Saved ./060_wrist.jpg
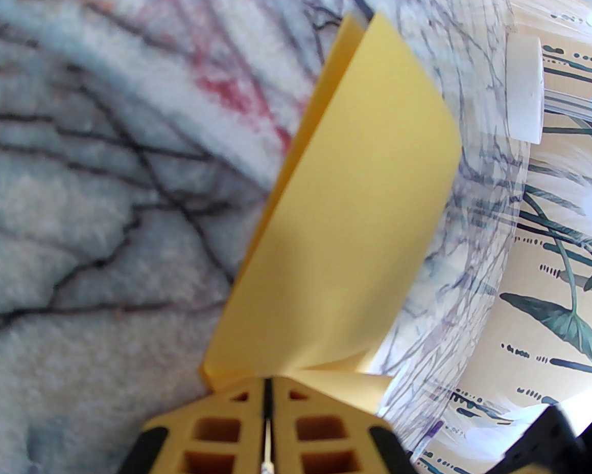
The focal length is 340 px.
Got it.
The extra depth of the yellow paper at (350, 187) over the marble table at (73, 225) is 5 cm.
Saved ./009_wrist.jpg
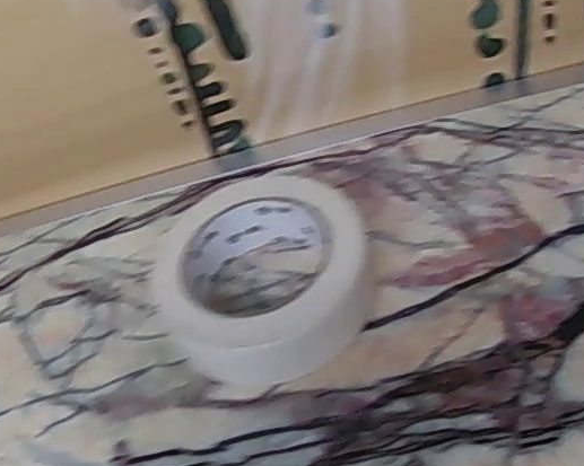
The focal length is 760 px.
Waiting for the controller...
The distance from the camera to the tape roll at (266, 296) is 40 cm.
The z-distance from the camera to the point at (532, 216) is 41 cm.
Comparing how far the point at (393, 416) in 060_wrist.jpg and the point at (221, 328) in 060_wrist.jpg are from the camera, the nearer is the point at (221, 328) in 060_wrist.jpg.
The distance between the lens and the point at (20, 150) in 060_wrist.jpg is 4 cm.
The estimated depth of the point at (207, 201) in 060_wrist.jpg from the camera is 6 cm.
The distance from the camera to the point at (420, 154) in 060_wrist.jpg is 12 cm.
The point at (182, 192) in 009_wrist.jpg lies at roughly 50 cm from the camera.
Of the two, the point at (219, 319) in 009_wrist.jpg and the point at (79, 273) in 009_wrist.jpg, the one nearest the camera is the point at (219, 319) in 009_wrist.jpg.
